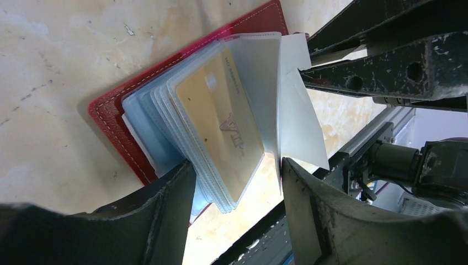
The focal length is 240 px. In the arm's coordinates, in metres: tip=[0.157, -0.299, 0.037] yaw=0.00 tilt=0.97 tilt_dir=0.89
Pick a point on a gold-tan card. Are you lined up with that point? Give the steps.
Gold-tan card: pixel (210, 93)
Where the gripper would land if lowered vertically: (234, 162)
Offset right in the image ~ -0.016 m
Offset up in the image ~ 0.043 m
Image right, in the arm's axes = (cos(yaw), sin(yaw)) = (cos(0.00), sin(0.00)) = (1.000, 0.000)
Image up, in the arm's axes = (-sin(yaw), cos(yaw)) = (0.000, 1.000)
Move = offset right * image right + offset up * image up = -0.016 * (1.000, 0.000) + 0.043 * (0.000, 1.000) = (-0.016, 0.043) m
Target = tip + move = (0.157, -0.299) + (-0.016, 0.043) = (0.141, -0.256) m
Length of the move = sqrt((-0.016)**2 + 0.043**2) = 0.046 m
Lined up (within 0.02 m)? 0.046 >= 0.02, so no
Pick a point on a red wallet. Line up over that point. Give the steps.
Red wallet: pixel (264, 20)
Where the gripper would land if lowered vertically: (234, 162)
Offset right in the image ~ 0.049 m
Offset up in the image ~ 0.098 m
Image right, in the arm's axes = (cos(yaw), sin(yaw)) = (cos(0.00), sin(0.00)) = (1.000, 0.000)
Image up, in the arm's axes = (-sin(yaw), cos(yaw)) = (0.000, 1.000)
Move = offset right * image right + offset up * image up = 0.049 * (1.000, 0.000) + 0.098 * (0.000, 1.000) = (0.049, 0.098) m
Target = tip + move = (0.157, -0.299) + (0.049, 0.098) = (0.206, -0.201) m
Length of the move = sqrt(0.049**2 + 0.098**2) = 0.110 m
Lined up to begin with (within 0.02 m)? 0.110 >= 0.02, so no
